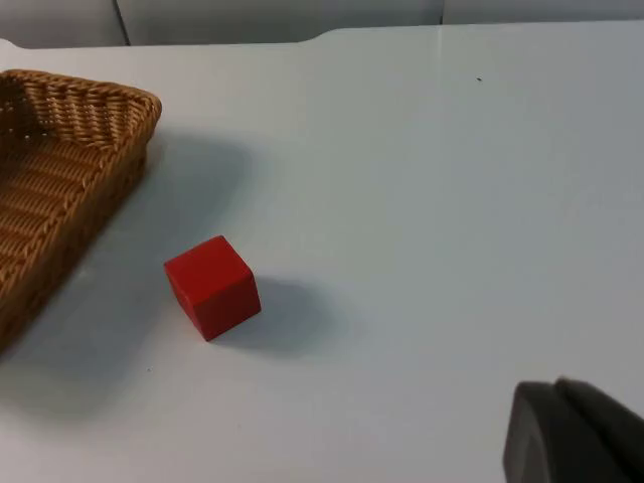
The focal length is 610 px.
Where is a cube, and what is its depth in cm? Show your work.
Position in the image: (210, 287)
Edges: (192, 248), (237, 325)
Size in the image = √((237 - 192)² + (325 - 248)²) = 89 px
True size ≈ 6.8 cm
Depth = focal length × true size / size in the image = 610 × 6.8 / 89 = 46.6 cm
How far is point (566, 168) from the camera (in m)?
0.573
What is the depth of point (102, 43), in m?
0.834
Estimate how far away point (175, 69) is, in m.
0.721
